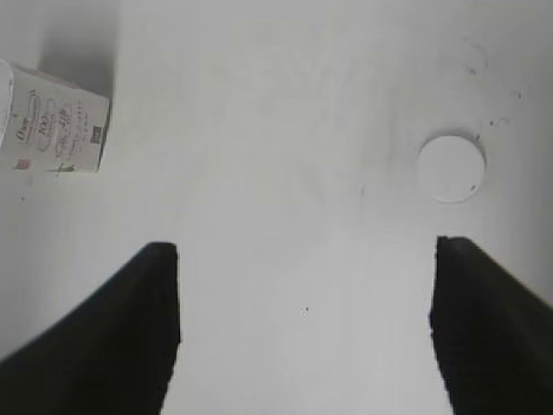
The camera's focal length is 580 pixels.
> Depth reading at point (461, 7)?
32.8 centimetres.
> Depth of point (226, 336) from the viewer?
37.7 centimetres.
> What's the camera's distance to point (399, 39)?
33.9 centimetres.
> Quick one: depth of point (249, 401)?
37.4 centimetres.
